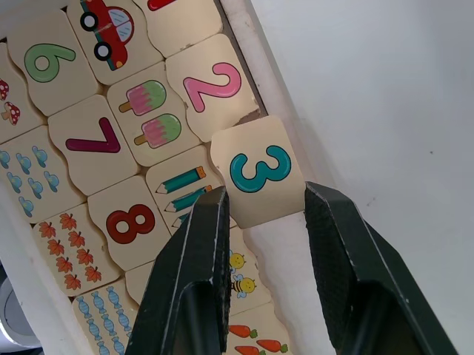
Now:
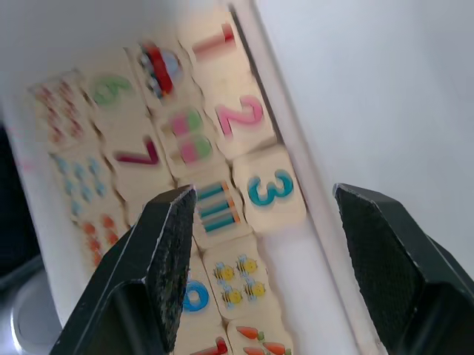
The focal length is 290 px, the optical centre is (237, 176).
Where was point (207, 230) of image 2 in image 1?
hidden
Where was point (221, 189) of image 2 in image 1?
[198, 177]
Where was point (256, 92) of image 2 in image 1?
[231, 56]
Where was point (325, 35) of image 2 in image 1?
out of view
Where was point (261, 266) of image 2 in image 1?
[250, 261]
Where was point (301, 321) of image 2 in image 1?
[296, 314]
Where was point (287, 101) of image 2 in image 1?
[270, 66]
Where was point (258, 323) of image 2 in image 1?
[249, 320]
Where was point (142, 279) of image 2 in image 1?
on the gripper
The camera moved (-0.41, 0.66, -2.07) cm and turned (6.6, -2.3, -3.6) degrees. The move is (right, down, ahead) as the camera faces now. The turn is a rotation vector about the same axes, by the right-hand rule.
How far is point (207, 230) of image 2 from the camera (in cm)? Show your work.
Same point in image 1: hidden, so can't triangulate
Depth ≈ 13.8 cm
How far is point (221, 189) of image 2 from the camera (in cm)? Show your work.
Same point in image 1: (198, 177)
Lens distortion: small
Without the rotation = (198, 177) rotated by (-6.6, 2.3, 3.6) degrees = (209, 208)
Shift in y = 208 − 189 = 19 px
Pixels from centre = 208 − 176 = 32 px
Depth = (focal length × move down − pixels from centre × move ahead) ÷ shift = (290 × 0.66 − 32 × (-2.07)) ÷ 19 = (191.4 − (-66.24)) ÷ 19 = 257.64 ÷ 19 = 13.6 cm
